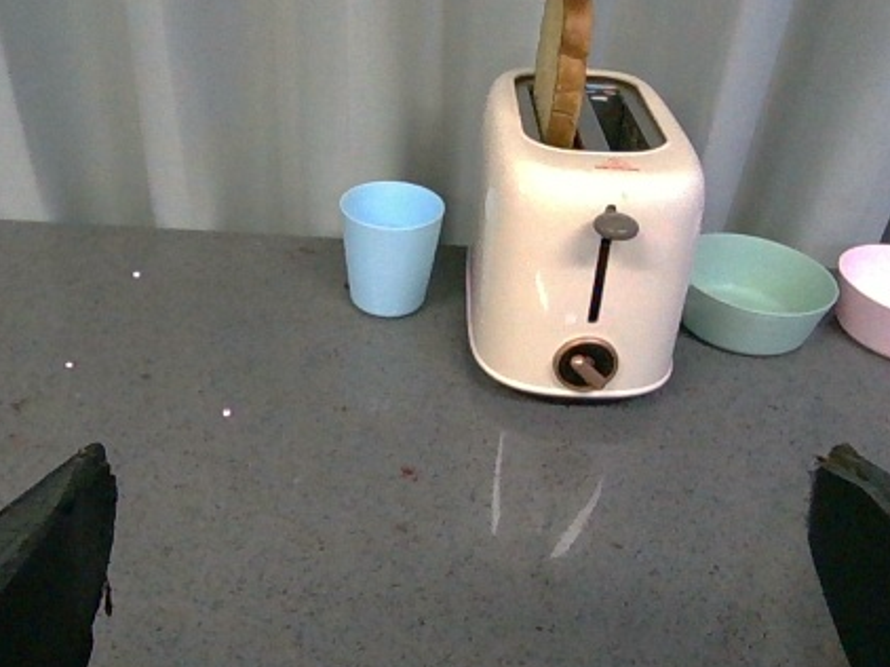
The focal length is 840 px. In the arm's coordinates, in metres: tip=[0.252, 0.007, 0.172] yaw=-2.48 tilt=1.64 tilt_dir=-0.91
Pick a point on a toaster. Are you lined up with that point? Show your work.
Toaster: pixel (587, 229)
Where the gripper would land, going straight down: below the picture
Offset right in the picture: about 0.112 m
Offset up in the picture: about 0.367 m
Picture right, in the arm's axes = (cos(yaw), sin(yaw)) = (cos(-2.48), sin(-2.48)) = (-0.789, -0.614)
Picture up, in the arm's axes = (-sin(yaw), cos(yaw)) = (0.614, -0.789)
Move = offset right * picture right + offset up * picture up = 0.112 * (-0.789, -0.614) + 0.367 * (0.614, -0.789) = (0.137, -0.358) m
New position = tip + move = (0.252, 0.007) + (0.137, -0.358) = (0.389, -0.351) m
Distance to move = sqrt(0.137^2 + (-0.358)^2) = 0.383 m
Lined up (within 0.02 m)? 0.383 >= 0.02, so no
